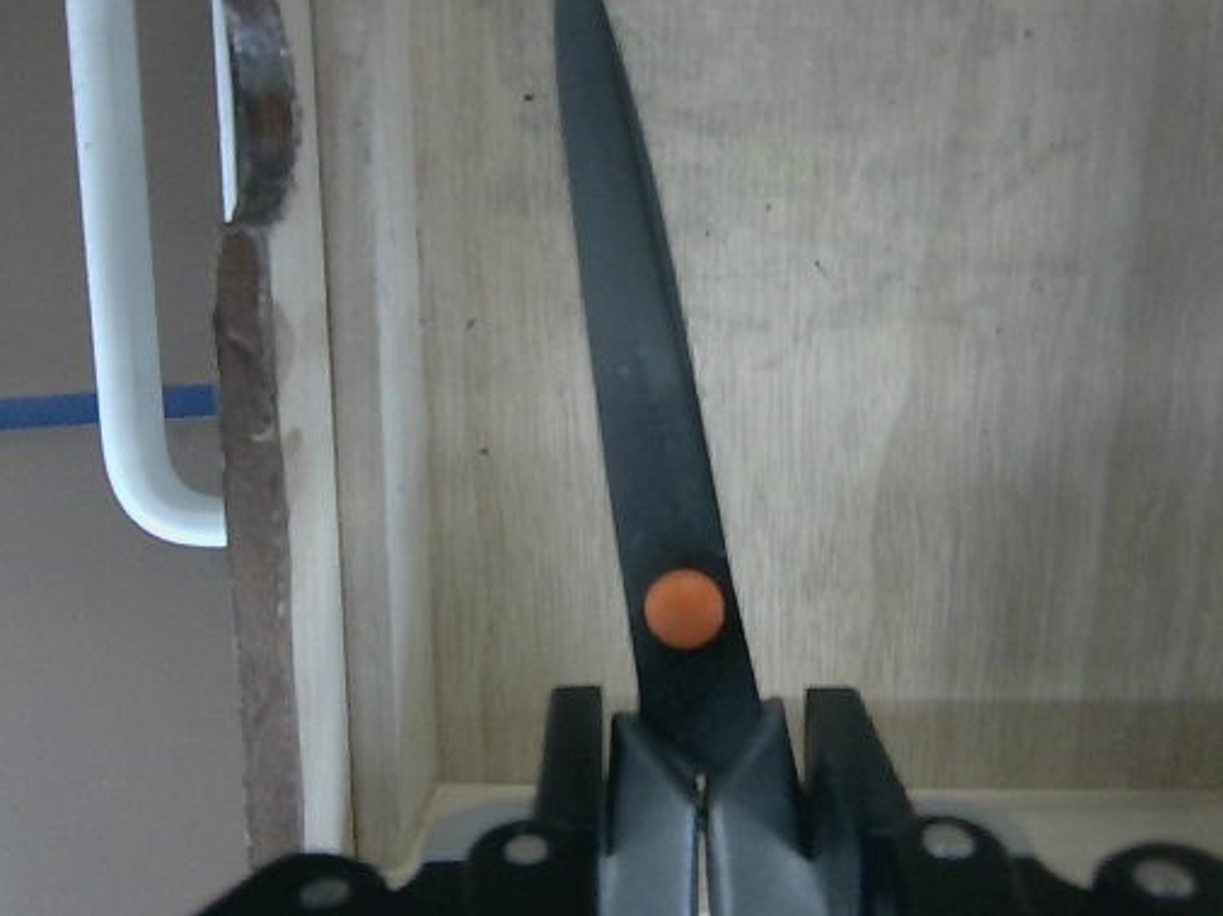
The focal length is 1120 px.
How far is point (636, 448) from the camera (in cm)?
13.7
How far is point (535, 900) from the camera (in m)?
0.10
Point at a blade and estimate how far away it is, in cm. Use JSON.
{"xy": [697, 692], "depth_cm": 13.9}
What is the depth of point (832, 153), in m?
0.23
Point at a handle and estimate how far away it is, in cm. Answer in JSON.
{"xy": [182, 516], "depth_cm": 21.4}
